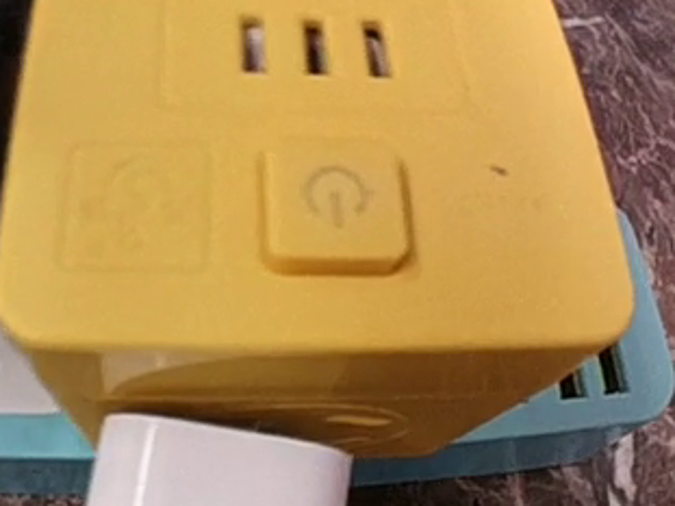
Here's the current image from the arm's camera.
What's the distance between pixel (530,235) and pixel (506,127), in cm? Digits only.
Answer: 1.2
How much further from the camera does pixel (593,365) appear to be than pixel (426,287), in cm? Digits only.
Answer: 7.0
Pixel (530,235) or pixel (16,461): which one is farther away from the camera?
Answer: pixel (16,461)
